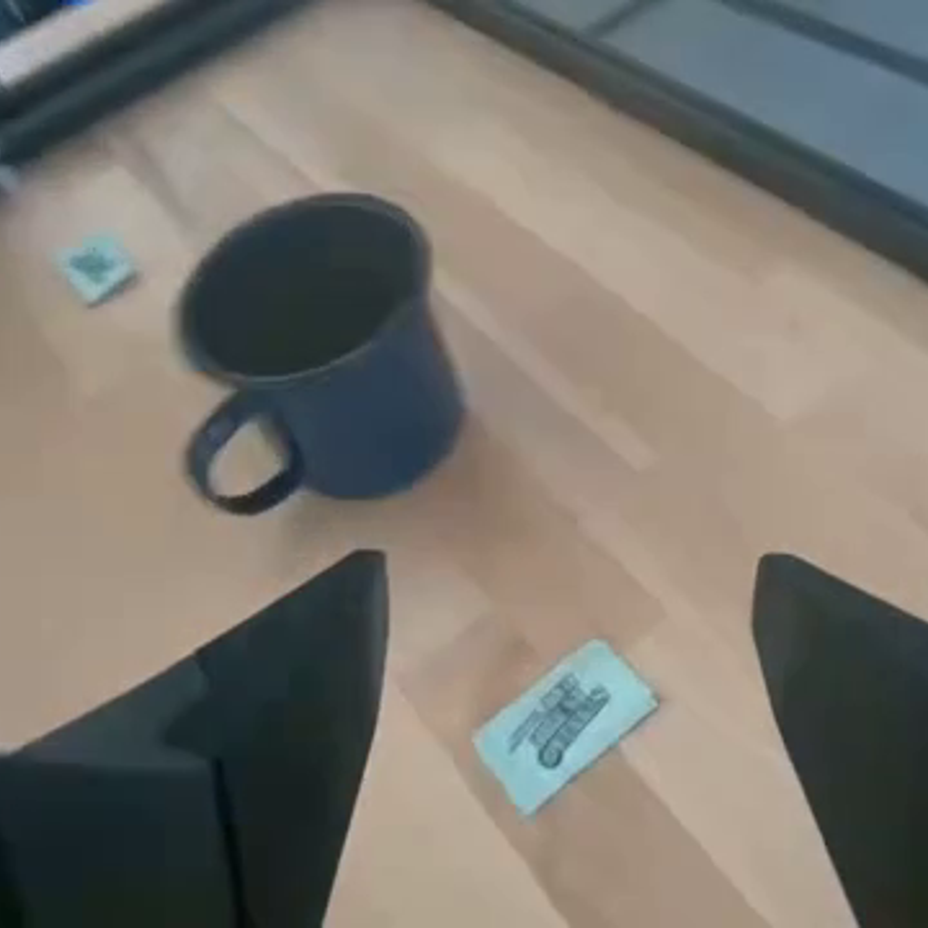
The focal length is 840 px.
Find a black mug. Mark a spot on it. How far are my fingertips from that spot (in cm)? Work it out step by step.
Where the fingertips would meet: at (576, 609), depth ≈ 10.9 cm
Black mug: at (308, 331), depth ≈ 37.9 cm
Forward = object depth − fingertip depth = 37.9 − 10.9 = 27.0 cm
Right of the fingertips ≈ -9.5 cm
Down from the fingertips ≈ -8.0 cm
Distance = √(forward² + right² + down²) = √(27.0² + (-9.5)² + (-8.0)²) = 29.7 cm
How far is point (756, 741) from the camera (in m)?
0.28
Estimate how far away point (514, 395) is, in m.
0.39
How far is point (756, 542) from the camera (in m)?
0.32
